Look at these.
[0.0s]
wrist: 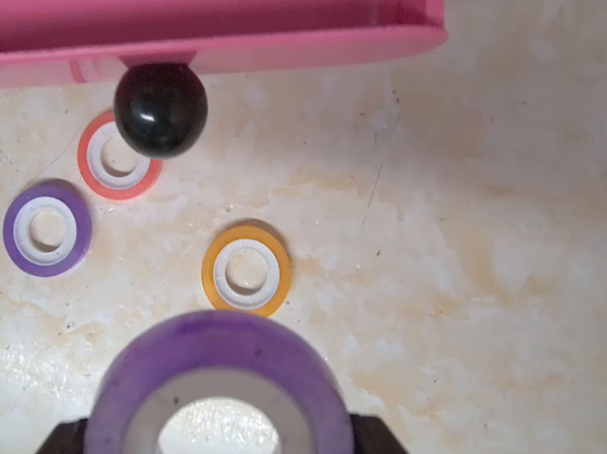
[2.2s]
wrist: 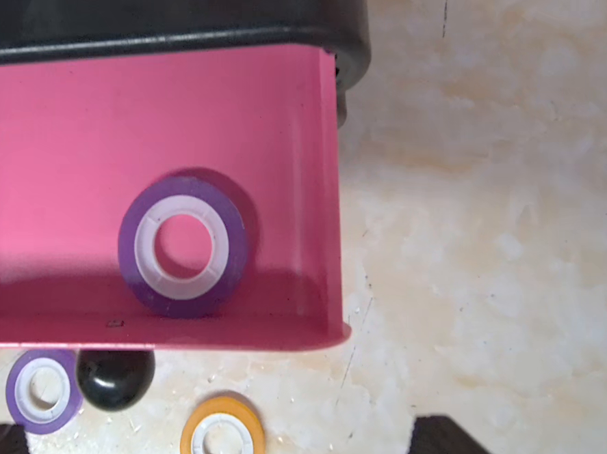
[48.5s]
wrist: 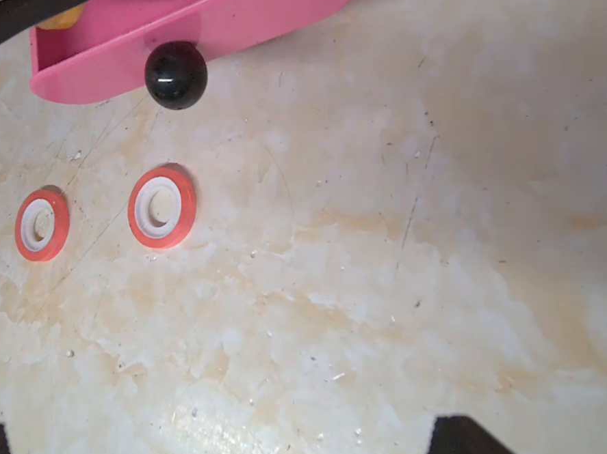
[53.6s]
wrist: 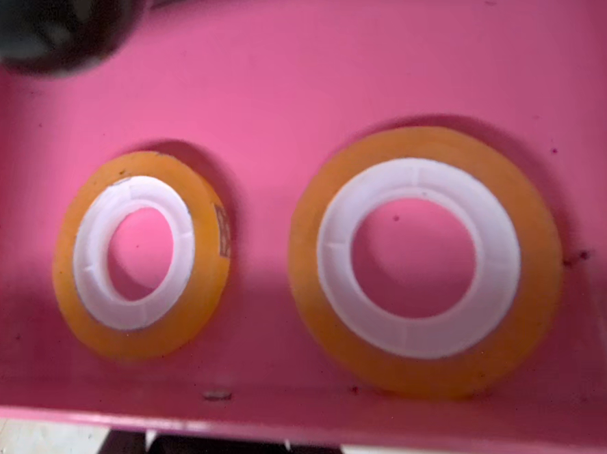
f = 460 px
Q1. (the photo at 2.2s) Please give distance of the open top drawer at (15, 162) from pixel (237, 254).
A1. 10.6 centimeters

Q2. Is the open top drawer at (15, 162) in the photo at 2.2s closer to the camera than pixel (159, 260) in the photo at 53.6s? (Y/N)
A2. N

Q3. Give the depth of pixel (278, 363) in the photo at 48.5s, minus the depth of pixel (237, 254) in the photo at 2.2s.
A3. 8.4 centimeters

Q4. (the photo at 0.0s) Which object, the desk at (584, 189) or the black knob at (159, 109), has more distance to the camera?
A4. the desk

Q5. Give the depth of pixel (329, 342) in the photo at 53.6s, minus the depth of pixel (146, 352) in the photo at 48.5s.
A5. -19.1 centimeters

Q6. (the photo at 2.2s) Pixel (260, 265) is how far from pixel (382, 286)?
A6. 14.8 centimeters

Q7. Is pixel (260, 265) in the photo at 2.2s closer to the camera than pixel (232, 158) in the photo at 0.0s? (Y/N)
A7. Y

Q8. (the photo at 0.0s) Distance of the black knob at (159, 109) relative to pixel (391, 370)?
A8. 22.4 centimeters

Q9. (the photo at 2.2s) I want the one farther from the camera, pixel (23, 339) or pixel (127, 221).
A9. pixel (127, 221)

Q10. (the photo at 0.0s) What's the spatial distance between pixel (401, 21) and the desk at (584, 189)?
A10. 21.3 centimeters

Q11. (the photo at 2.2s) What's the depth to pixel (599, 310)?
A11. 33.4 centimeters

